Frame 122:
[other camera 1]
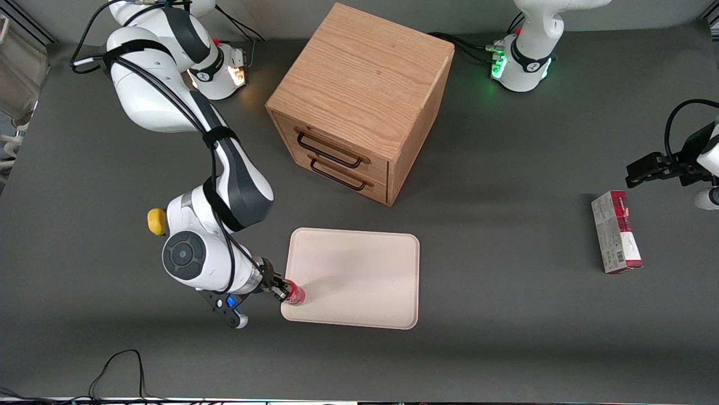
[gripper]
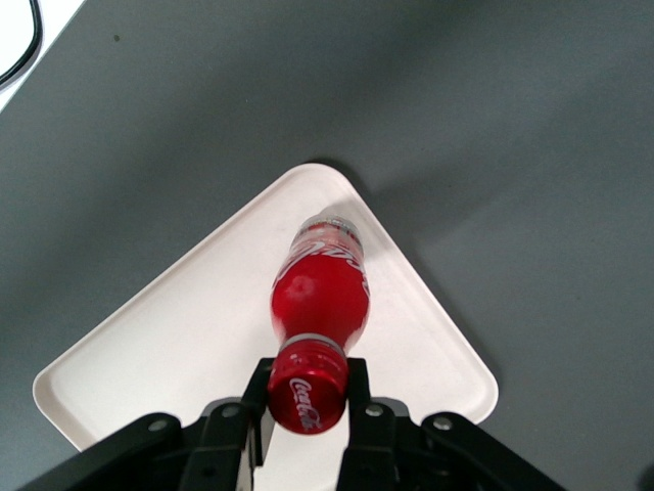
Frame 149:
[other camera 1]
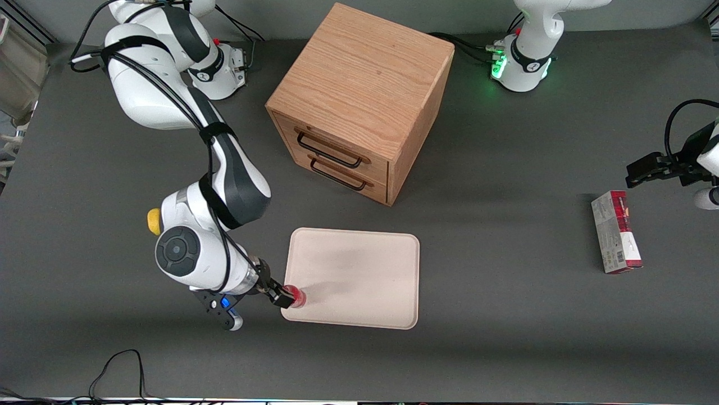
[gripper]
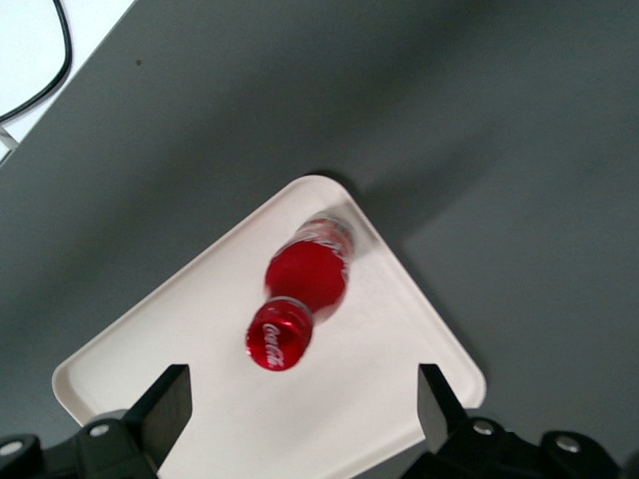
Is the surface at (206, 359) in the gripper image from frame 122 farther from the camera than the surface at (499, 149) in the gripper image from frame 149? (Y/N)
Y
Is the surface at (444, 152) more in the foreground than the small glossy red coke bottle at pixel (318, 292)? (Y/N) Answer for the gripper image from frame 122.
N
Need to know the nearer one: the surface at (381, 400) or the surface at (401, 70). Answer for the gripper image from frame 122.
surface at (381, 400)
